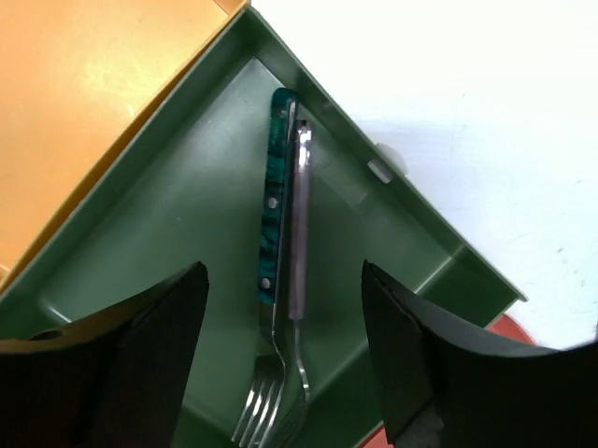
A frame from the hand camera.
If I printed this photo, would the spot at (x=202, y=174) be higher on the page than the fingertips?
Yes.
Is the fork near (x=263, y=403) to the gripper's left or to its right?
Looks like left.
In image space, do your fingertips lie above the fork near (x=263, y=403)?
Yes.
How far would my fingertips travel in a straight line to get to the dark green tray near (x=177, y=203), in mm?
Approximately 93 millimeters.
